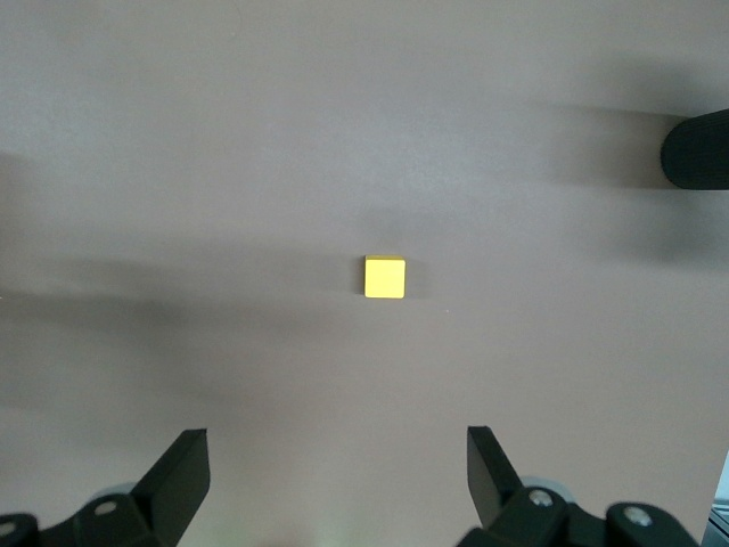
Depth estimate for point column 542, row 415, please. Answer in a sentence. The camera is 65.2 cm from point column 542, row 415.
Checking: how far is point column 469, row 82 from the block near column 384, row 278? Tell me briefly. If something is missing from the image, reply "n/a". ~27.5 cm
